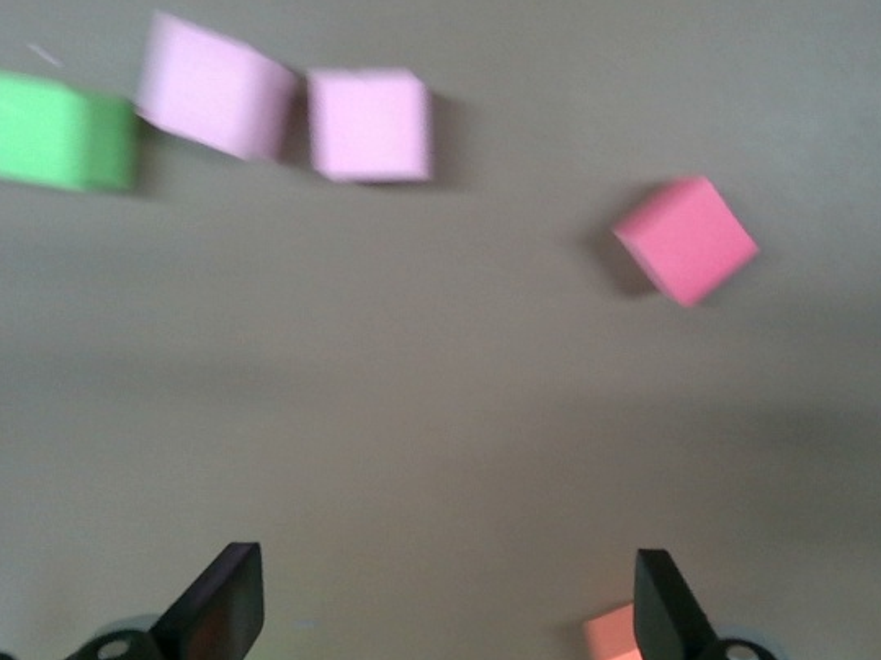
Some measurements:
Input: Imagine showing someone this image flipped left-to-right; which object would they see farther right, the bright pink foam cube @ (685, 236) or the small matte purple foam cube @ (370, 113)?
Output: The small matte purple foam cube.
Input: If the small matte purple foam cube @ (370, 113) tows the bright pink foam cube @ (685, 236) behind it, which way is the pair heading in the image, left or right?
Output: Left.
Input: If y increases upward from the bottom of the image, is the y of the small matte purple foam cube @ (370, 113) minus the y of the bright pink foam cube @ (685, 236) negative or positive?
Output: Positive.
